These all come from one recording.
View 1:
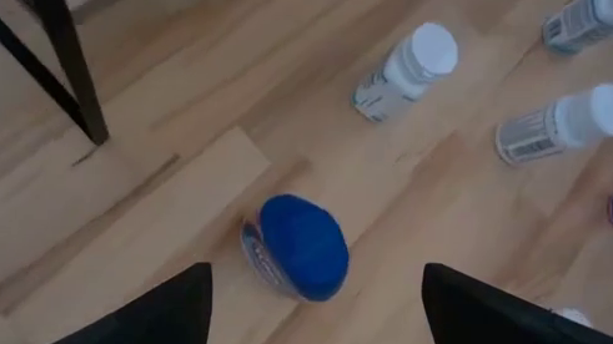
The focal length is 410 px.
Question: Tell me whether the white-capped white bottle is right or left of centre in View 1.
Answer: Right.

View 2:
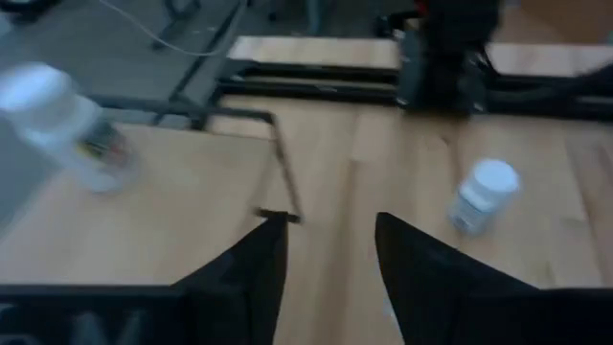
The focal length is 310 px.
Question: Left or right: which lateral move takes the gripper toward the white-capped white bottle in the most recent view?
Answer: Left.

